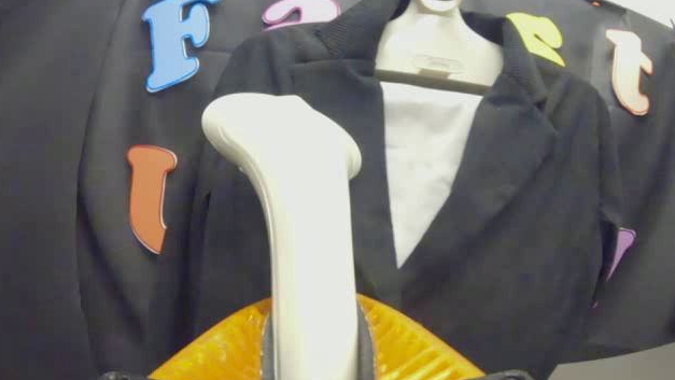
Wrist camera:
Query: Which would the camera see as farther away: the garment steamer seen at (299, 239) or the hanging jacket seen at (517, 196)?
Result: The hanging jacket
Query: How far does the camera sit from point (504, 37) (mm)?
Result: Roughly 272 millimeters
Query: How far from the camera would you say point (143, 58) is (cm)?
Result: Roughly 75.6 centimeters
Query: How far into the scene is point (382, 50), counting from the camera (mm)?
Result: Roughly 282 millimeters
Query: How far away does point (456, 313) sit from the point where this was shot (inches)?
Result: Roughly 9.3 inches
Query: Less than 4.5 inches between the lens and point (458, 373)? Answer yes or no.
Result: Yes
